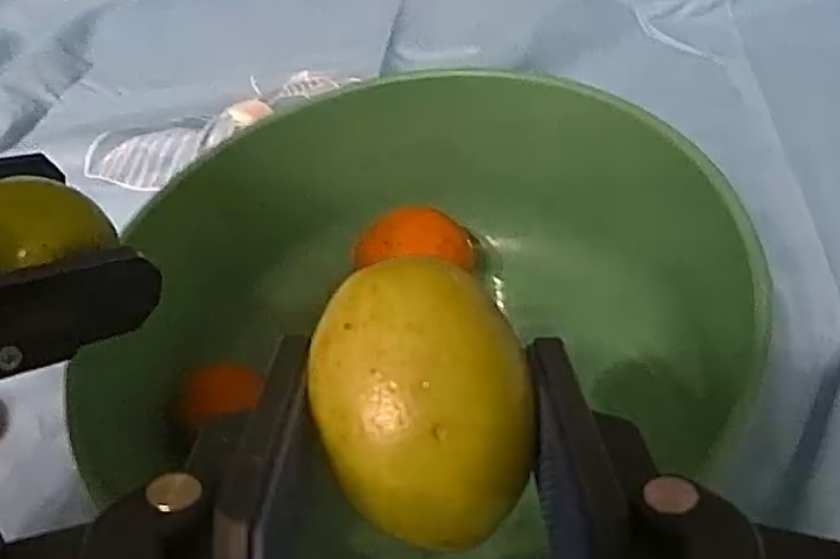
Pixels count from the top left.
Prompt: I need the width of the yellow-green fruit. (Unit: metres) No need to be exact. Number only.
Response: 0.03

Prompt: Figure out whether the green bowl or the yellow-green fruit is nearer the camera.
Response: yellow-green fruit

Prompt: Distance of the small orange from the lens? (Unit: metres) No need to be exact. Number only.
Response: 0.26

